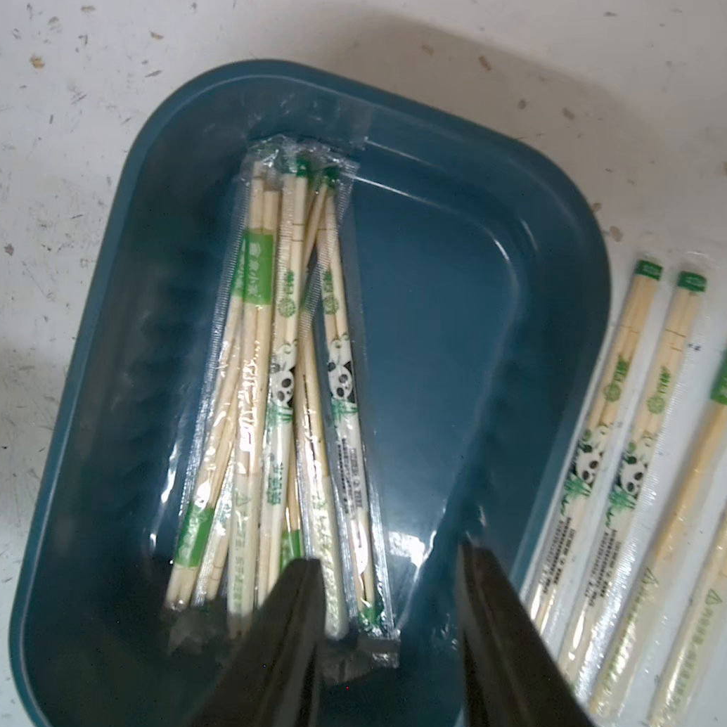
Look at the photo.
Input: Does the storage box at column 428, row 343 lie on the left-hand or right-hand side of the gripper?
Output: Right
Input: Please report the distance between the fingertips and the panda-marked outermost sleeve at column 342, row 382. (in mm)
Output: 124 millimetres
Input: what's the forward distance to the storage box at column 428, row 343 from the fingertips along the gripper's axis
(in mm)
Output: 130 millimetres
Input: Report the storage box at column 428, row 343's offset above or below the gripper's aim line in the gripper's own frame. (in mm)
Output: 20 millimetres down
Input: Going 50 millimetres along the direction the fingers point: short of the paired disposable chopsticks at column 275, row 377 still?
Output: Yes
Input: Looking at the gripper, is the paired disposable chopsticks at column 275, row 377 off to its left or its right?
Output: Left
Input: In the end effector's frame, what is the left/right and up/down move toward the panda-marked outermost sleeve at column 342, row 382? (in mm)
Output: 19 millimetres to the left, then 33 millimetres down
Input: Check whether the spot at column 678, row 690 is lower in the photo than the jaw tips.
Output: Yes
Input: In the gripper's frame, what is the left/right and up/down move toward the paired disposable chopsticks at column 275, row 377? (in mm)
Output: 48 millimetres to the left, then 27 millimetres down
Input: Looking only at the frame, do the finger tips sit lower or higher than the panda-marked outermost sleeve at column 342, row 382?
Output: Lower
